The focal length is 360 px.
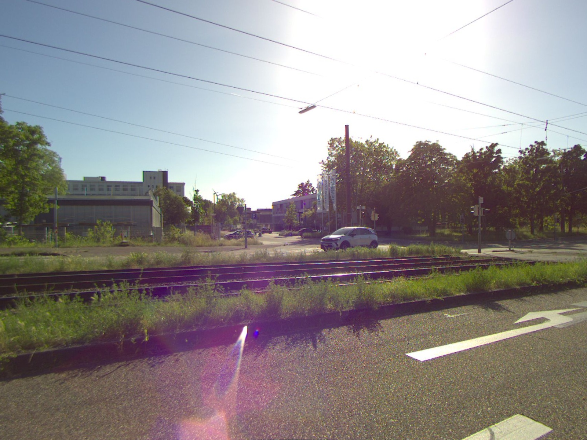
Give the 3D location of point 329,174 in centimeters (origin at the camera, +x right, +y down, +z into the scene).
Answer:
(547, -674, 5541)

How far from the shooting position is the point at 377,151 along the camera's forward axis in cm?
6281

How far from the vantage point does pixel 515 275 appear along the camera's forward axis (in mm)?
8576

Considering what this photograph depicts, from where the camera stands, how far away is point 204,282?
8.42 m

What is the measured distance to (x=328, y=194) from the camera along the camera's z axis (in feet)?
207

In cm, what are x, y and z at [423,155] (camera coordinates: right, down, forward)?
(1704, -815, 4740)

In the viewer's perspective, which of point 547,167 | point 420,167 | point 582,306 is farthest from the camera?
point 547,167

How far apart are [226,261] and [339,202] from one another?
50.4 m

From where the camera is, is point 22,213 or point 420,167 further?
point 420,167

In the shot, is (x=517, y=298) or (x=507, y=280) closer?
(x=517, y=298)

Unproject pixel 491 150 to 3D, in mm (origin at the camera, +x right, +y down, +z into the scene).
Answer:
(25778, -8702, 46919)

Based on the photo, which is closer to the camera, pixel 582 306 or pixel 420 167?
pixel 582 306

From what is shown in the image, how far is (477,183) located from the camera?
4602cm

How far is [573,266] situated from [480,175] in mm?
41535

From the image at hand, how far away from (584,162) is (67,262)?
70364 millimetres

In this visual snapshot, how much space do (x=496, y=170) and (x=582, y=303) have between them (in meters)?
47.0

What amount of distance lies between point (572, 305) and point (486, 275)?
149 centimetres

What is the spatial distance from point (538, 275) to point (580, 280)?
166 cm

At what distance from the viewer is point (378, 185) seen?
202 feet

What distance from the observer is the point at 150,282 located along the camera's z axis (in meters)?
8.58

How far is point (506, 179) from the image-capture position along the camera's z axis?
155 ft

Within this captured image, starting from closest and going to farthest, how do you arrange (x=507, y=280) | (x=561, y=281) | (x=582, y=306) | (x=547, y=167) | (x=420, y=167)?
(x=582, y=306) → (x=507, y=280) → (x=561, y=281) → (x=420, y=167) → (x=547, y=167)

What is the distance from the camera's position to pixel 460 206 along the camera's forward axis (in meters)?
46.2
